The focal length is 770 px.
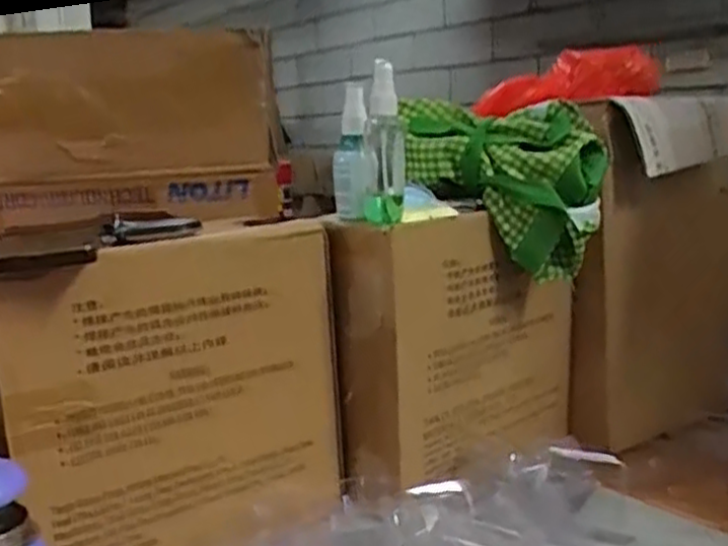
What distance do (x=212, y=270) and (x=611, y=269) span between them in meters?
0.45

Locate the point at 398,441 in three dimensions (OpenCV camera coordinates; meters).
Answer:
(0.032, 0.154, 0.704)

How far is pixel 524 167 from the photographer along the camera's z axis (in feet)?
2.40

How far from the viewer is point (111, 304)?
23.53 inches

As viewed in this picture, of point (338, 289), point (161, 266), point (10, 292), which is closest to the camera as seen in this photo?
point (10, 292)

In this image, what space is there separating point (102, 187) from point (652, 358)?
0.67 metres

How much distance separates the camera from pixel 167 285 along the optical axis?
2.036 ft

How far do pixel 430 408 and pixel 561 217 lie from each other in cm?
21.7

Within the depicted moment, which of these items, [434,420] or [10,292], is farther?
[434,420]

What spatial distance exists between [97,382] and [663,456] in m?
0.61

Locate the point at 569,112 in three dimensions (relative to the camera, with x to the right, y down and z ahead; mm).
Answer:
(199, -156, 745)

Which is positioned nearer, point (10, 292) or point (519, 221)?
point (10, 292)

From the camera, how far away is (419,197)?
737 mm

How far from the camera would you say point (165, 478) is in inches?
25.05

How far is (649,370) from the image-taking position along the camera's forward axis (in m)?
0.88

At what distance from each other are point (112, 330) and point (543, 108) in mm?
456

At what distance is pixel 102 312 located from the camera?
596 mm

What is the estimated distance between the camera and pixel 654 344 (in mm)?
885

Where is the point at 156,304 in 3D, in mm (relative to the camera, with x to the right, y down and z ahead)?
(-167, 26, 620)

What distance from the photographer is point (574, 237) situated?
0.72 metres

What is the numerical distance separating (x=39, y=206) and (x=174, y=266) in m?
0.36

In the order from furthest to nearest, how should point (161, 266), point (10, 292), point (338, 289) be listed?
point (338, 289) → point (161, 266) → point (10, 292)

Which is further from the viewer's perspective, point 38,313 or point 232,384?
point 232,384
